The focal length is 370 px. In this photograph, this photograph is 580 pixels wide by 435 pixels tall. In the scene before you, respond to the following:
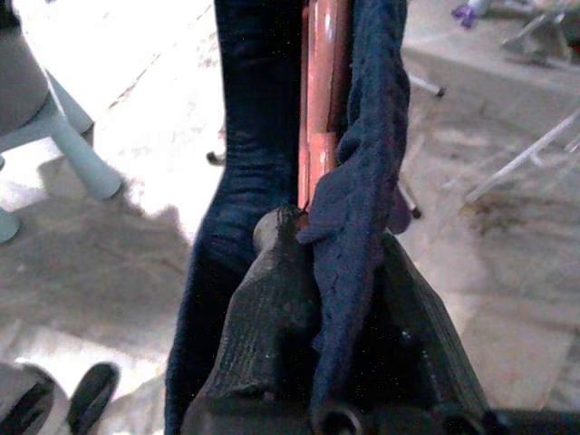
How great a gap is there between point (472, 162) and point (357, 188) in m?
1.12

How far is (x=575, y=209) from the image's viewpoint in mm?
986

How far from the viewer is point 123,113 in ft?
3.43

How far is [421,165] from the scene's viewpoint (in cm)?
103.0

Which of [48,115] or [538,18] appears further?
[538,18]

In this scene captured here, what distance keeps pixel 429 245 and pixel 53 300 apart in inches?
35.25

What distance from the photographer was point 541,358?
81.8cm

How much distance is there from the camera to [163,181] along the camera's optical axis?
0.96 metres

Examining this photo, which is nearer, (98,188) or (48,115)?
(48,115)

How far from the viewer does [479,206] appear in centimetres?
97.5

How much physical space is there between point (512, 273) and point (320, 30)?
3.267ft

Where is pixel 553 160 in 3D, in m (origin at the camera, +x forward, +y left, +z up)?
(1.060, -0.771, 0.156)

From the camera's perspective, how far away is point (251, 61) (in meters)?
0.15

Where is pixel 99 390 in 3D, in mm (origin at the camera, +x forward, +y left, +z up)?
(721, 378, -349)

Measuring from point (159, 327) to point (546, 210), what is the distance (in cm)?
103.0

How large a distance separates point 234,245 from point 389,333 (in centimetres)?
8.7

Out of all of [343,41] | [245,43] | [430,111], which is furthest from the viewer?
[430,111]

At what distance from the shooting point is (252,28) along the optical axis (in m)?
0.14

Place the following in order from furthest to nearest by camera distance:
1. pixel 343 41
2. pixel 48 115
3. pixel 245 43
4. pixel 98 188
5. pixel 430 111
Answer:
pixel 430 111, pixel 98 188, pixel 48 115, pixel 245 43, pixel 343 41

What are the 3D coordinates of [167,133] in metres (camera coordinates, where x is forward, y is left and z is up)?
(1.026, 0.345, 0.226)

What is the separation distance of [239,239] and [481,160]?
3.567 feet

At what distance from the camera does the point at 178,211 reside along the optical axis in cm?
93.0

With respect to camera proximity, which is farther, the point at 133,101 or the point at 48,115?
the point at 133,101
